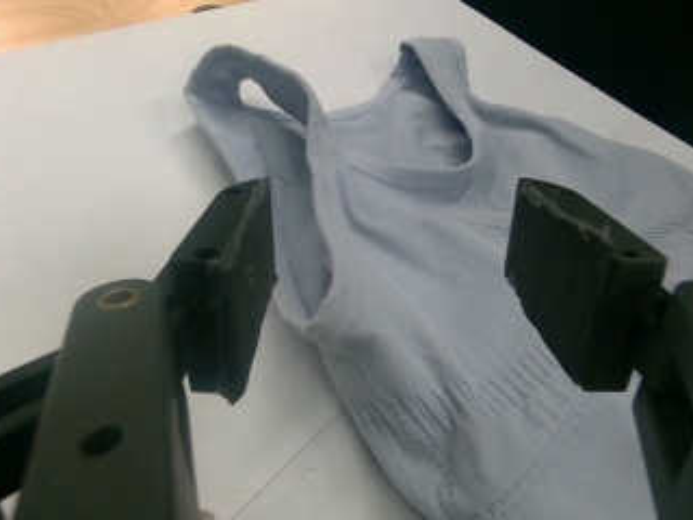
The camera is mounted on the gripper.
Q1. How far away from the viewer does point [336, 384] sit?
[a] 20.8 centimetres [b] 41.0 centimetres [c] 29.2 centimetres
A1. [a]

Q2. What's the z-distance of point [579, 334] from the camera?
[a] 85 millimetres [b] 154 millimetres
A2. [a]

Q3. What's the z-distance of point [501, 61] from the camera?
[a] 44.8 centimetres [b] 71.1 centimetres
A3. [a]

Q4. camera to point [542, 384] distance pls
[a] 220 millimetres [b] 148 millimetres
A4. [a]

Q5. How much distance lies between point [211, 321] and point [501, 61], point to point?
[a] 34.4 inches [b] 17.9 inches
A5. [b]

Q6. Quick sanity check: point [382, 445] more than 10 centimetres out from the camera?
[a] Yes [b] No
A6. [a]

